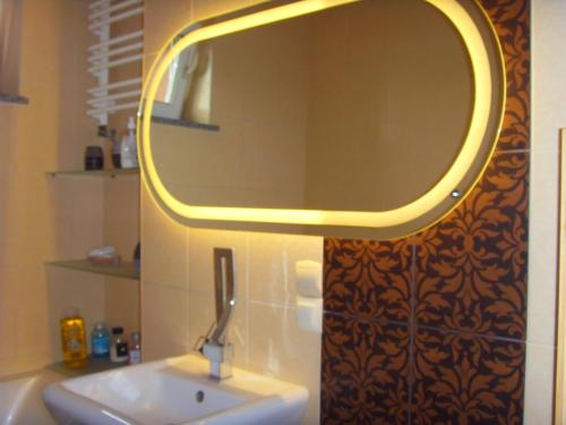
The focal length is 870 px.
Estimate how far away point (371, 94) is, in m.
2.18
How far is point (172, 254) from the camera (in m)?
2.62
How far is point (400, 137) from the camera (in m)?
2.13
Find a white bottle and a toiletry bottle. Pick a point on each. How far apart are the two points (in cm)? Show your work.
White bottle: pixel (129, 146), depth ≈ 283.4 cm
Toiletry bottle: pixel (74, 339), depth ≈ 303.1 cm
Difference across the image ≈ 69.1 cm
Depth difference = 303.1 - 283.4 = 19.7 cm
Total distance = √(difference across the image² + depth difference²) = √(69.1² + 19.7²) = 71.9 cm
